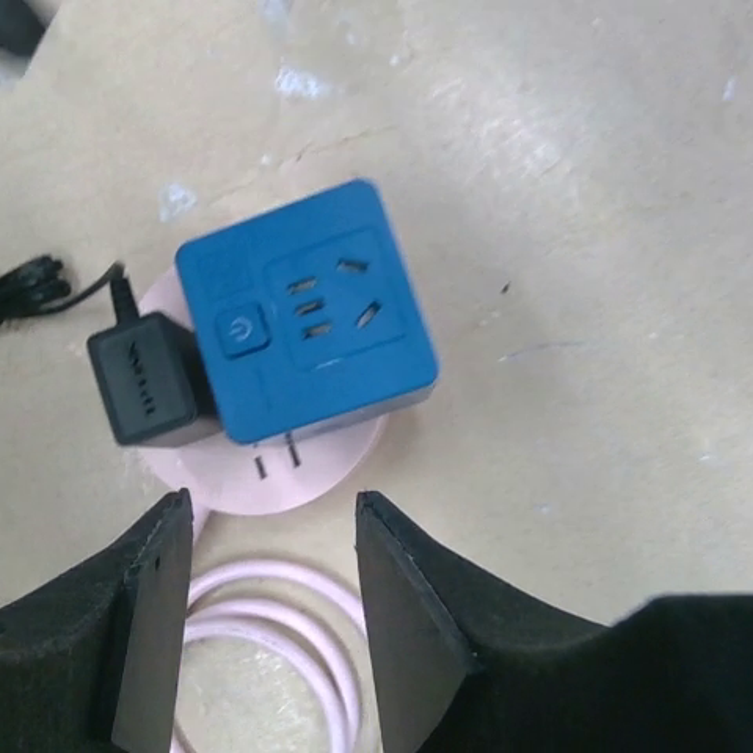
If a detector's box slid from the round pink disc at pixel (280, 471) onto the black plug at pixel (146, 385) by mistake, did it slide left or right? left
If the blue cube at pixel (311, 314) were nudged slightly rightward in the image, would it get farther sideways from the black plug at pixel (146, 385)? yes
